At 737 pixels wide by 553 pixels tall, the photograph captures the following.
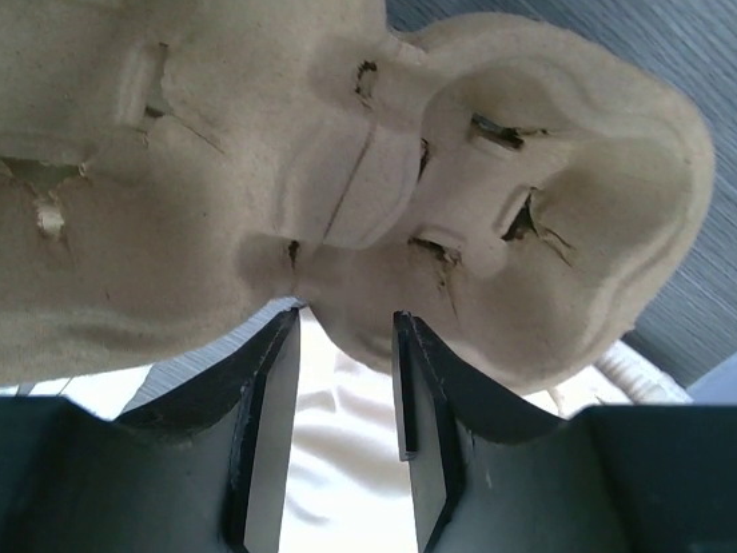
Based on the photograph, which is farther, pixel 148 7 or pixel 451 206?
pixel 451 206

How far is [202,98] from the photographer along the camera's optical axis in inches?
4.62

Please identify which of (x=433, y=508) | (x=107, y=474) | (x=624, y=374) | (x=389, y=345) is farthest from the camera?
(x=624, y=374)

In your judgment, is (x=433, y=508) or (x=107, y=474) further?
(x=433, y=508)

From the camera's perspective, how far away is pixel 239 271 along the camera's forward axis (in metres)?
0.129

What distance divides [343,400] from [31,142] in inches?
6.83

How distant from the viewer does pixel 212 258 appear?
0.414ft

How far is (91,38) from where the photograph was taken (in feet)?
0.351

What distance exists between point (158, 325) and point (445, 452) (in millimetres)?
74

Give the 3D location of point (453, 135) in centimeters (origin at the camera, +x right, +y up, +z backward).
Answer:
(2.5, 4.2, -15.7)

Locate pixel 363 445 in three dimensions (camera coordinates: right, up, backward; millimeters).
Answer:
(-2, -84, -261)

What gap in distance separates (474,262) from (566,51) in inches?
3.04

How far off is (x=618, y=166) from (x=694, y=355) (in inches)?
6.16

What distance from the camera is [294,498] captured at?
0.907 feet

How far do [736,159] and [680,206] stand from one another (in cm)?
9.2

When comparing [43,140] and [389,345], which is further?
[389,345]

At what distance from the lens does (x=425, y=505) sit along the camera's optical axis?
3.63 inches

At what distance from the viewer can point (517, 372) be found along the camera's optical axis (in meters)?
0.169

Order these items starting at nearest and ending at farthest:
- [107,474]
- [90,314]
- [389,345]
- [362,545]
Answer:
1. [107,474]
2. [90,314]
3. [389,345]
4. [362,545]

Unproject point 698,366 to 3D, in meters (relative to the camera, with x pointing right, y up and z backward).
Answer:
(0.167, -0.046, -0.267)

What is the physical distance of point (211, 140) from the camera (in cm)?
12.1

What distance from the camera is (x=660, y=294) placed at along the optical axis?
247mm

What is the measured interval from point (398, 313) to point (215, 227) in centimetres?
5.8
